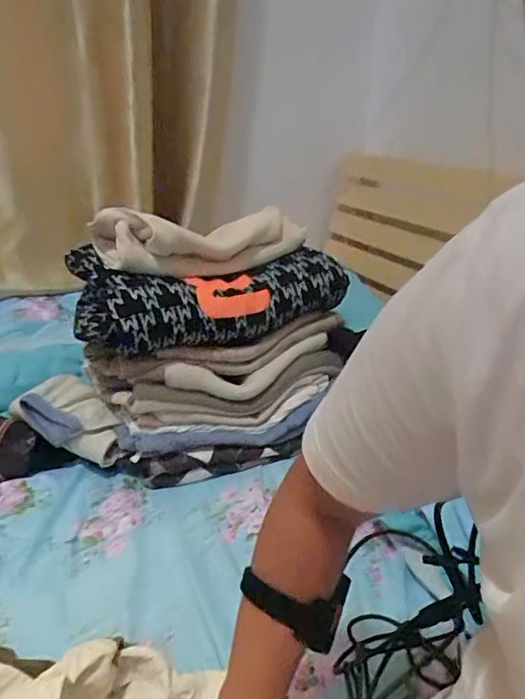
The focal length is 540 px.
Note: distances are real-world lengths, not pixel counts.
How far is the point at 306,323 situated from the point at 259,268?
0.124 m

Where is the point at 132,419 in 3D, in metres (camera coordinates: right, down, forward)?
(-0.193, 0.105, 0.789)

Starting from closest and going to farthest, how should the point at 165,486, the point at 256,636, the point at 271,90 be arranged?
the point at 256,636 < the point at 165,486 < the point at 271,90

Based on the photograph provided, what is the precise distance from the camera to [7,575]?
0.656 m

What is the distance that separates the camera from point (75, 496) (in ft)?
2.568

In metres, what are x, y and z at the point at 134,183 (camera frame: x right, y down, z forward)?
(-0.317, -0.408, 1.342)

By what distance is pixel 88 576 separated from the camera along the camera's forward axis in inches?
26.25

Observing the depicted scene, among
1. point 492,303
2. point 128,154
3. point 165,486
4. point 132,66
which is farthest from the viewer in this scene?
point 128,154

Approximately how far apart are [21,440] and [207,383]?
0.323m

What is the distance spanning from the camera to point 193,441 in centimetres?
82.0

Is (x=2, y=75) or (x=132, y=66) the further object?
(x=132, y=66)

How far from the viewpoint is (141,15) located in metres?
0.962

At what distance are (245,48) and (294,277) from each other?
68.0cm

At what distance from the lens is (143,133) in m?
1.194

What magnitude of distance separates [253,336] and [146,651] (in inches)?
18.66

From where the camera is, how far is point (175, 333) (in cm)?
76.5

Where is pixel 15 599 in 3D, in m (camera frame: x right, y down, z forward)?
(-0.298, 0.301, 0.625)

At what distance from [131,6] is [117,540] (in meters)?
0.843

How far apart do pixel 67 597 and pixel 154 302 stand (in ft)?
1.287

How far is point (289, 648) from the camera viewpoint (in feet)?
1.452

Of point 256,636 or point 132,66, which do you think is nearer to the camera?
point 256,636

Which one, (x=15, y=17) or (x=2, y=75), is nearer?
(x=15, y=17)

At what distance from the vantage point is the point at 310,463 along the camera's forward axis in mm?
353
